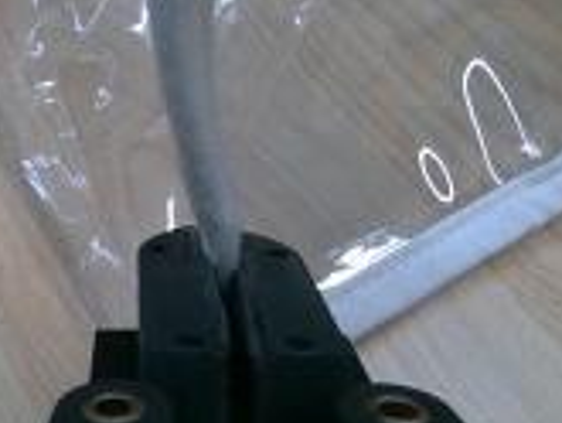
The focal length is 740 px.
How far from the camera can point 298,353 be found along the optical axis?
3.08 inches

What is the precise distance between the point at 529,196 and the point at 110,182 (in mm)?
90

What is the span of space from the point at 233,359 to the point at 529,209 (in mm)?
98

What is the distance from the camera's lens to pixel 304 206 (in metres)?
0.16

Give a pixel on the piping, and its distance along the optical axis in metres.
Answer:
(189, 83), 0.095 metres

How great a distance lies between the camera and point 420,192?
0.17 m

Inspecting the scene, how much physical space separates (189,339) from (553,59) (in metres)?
0.15

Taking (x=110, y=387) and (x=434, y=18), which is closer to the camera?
(x=110, y=387)

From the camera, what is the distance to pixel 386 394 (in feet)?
0.25

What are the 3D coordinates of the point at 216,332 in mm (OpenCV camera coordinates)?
(-7, 14, 82)

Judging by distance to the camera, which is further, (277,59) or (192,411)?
(277,59)

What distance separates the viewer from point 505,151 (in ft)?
0.58

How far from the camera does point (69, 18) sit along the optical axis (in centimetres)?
18.5

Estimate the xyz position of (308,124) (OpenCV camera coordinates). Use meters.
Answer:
(0.005, -0.020, 0.175)

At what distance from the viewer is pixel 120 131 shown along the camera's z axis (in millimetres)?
166

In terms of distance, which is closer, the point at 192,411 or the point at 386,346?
the point at 192,411

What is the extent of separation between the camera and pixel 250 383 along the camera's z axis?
0.269ft
